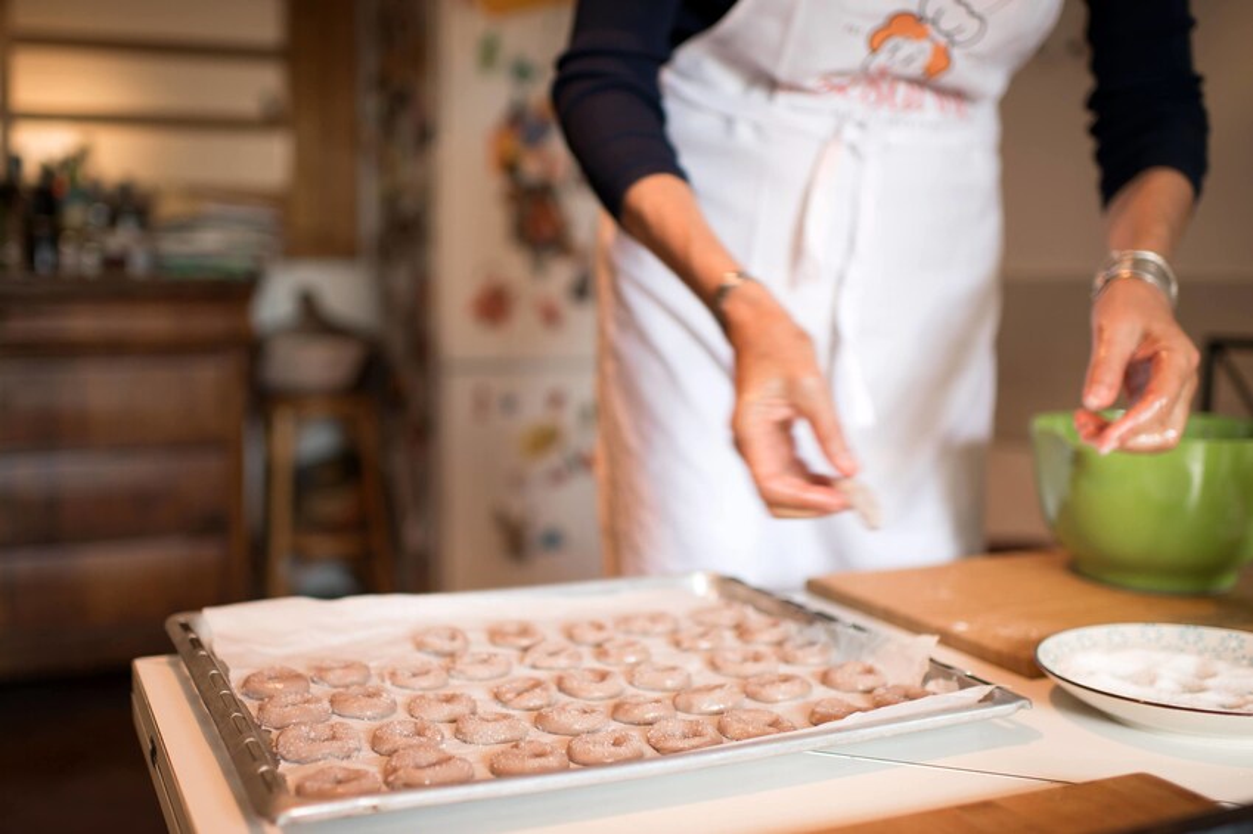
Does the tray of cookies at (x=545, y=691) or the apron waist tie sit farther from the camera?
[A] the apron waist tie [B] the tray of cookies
A
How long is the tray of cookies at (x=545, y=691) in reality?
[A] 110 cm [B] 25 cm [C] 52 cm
C
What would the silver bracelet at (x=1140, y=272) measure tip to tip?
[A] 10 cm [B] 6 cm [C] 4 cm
B
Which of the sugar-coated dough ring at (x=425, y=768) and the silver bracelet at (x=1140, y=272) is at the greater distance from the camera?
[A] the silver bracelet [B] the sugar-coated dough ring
A
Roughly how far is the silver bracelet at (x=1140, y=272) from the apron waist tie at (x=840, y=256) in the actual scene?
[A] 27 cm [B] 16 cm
A
